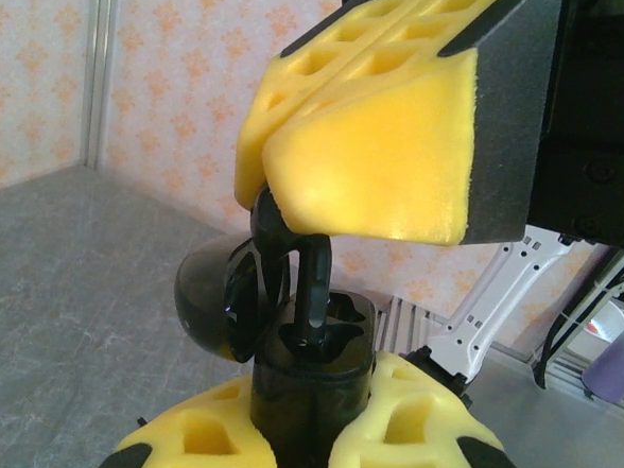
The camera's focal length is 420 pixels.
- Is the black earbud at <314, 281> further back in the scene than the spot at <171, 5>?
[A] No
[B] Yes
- [A] No
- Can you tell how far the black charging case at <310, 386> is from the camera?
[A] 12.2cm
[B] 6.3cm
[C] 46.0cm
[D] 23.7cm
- [B] 6.3cm
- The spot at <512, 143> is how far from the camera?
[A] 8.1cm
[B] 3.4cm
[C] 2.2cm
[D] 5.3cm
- [A] 8.1cm
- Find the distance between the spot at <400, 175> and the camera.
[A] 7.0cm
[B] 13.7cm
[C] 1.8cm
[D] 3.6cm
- [A] 7.0cm
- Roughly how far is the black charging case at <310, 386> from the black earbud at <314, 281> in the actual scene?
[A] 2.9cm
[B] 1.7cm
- [B] 1.7cm
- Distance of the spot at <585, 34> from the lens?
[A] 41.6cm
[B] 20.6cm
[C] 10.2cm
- [C] 10.2cm
